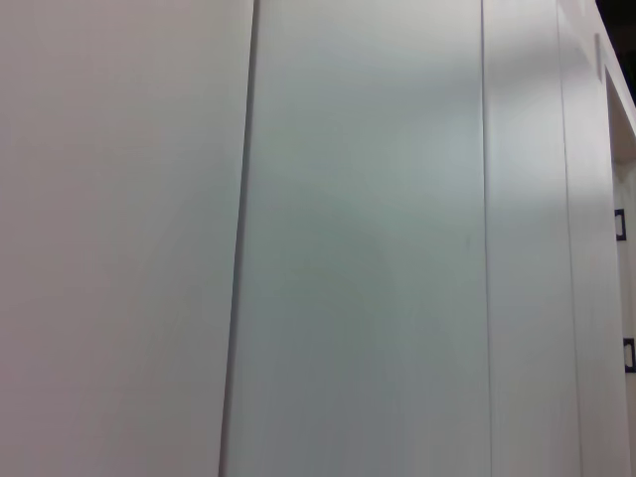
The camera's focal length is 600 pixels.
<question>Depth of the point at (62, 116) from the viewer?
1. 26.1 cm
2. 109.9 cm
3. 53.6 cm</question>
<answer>1.</answer>
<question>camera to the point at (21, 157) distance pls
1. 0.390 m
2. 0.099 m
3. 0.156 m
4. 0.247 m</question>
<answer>4.</answer>
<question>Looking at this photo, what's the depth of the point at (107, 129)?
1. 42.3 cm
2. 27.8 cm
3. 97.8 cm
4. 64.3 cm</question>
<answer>2.</answer>
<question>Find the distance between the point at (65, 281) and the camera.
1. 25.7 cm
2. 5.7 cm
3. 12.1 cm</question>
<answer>1.</answer>
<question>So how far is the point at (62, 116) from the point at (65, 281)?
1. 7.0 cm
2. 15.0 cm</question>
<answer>1.</answer>
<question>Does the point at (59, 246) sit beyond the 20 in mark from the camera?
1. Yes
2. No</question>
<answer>2.</answer>
